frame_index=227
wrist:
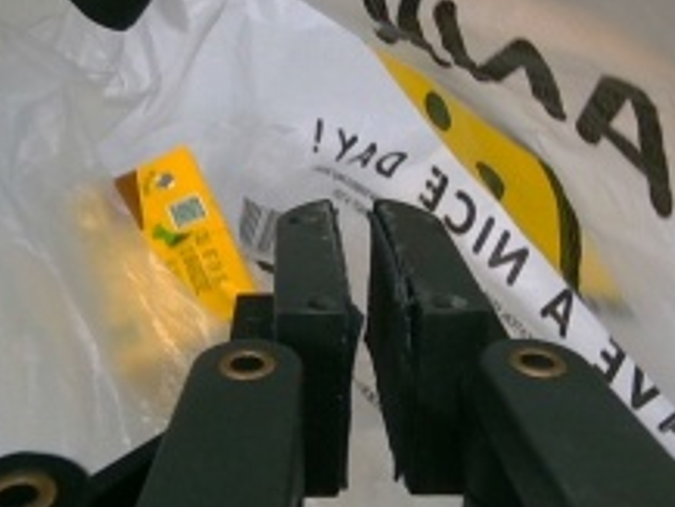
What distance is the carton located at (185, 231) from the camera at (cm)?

17.9

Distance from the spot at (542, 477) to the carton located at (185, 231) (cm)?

13.6

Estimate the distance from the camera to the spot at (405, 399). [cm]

7.9

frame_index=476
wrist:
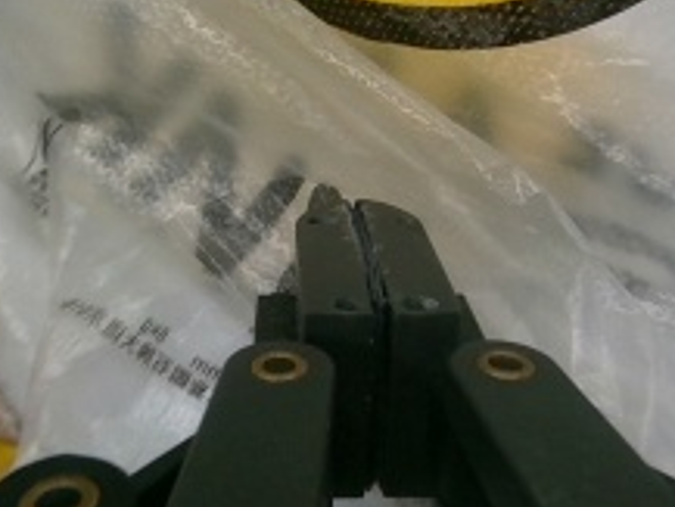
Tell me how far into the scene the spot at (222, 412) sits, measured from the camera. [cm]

6.4

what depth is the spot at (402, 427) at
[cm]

7.7

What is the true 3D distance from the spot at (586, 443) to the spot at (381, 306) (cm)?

2.8

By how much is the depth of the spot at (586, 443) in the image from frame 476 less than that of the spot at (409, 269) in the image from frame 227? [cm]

2.4

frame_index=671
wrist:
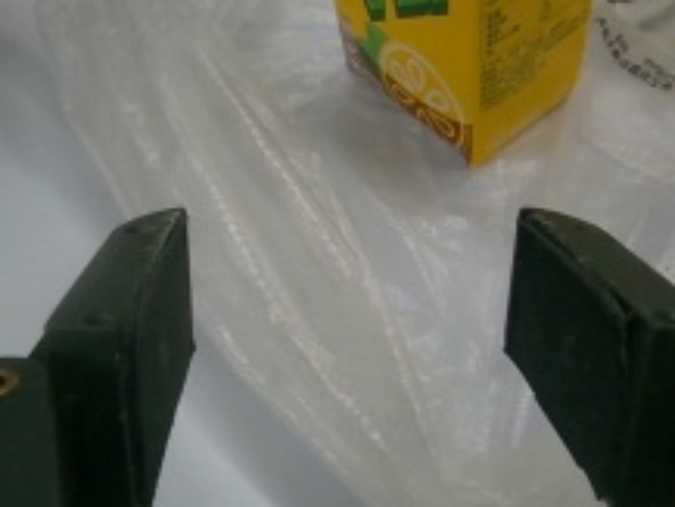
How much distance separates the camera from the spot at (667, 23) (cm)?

20.0

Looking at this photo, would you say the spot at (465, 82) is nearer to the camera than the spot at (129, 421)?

no

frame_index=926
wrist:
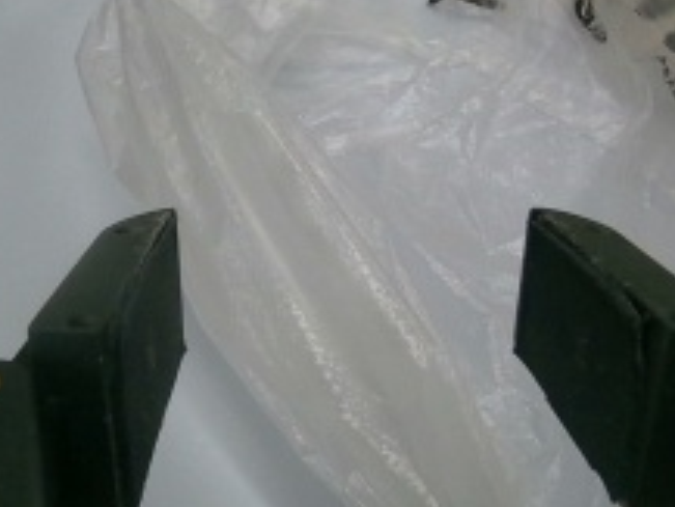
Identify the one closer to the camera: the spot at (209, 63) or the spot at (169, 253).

spot at (169, 253)

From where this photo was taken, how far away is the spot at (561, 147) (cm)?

20.1

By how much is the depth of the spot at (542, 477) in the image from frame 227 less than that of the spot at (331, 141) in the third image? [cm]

15.5

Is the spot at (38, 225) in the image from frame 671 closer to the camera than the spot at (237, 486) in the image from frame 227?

no

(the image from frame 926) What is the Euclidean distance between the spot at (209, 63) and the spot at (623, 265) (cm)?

11.8

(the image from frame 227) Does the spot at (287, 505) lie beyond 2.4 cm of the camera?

yes

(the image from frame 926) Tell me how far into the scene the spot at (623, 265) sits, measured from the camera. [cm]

8.3

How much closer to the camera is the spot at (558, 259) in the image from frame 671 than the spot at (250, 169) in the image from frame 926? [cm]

4.8

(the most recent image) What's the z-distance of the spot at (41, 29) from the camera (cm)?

29.1

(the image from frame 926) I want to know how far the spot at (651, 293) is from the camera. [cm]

7.6

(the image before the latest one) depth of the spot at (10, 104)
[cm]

25.2

